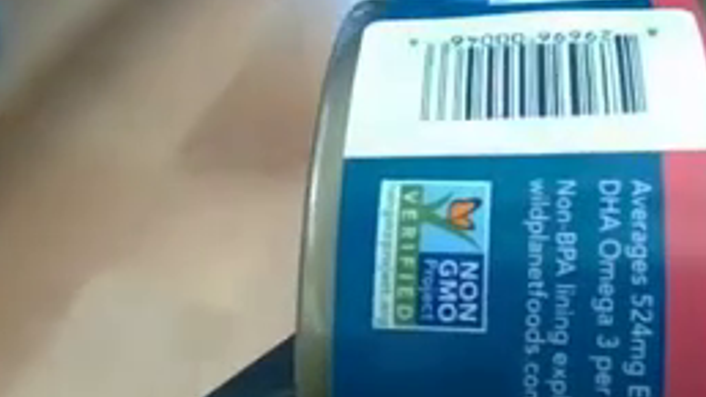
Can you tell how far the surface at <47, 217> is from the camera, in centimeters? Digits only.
29.6
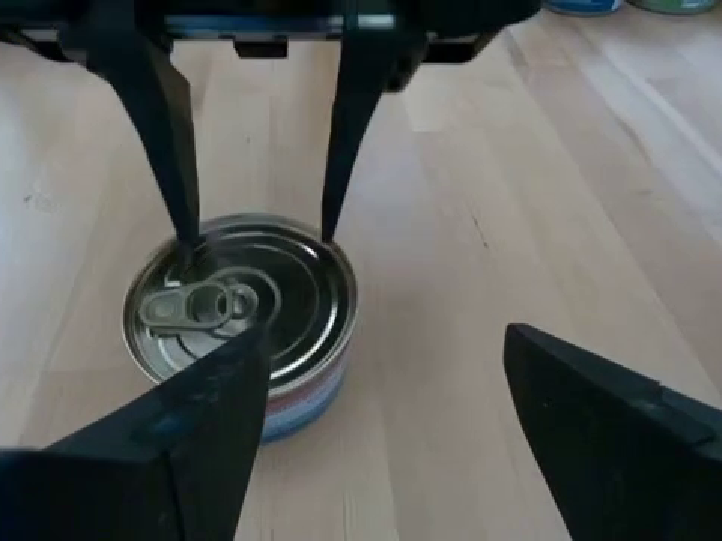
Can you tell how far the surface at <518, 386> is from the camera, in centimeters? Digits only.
10.1
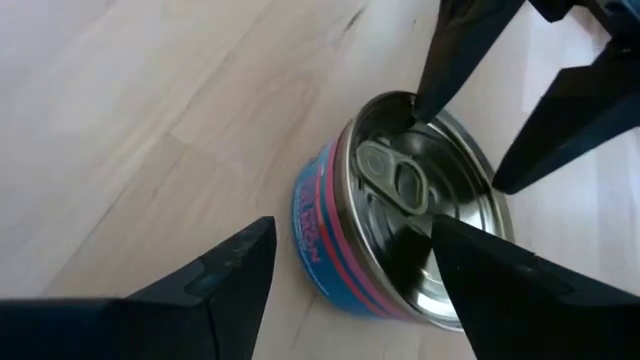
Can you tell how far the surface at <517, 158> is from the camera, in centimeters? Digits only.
14.5
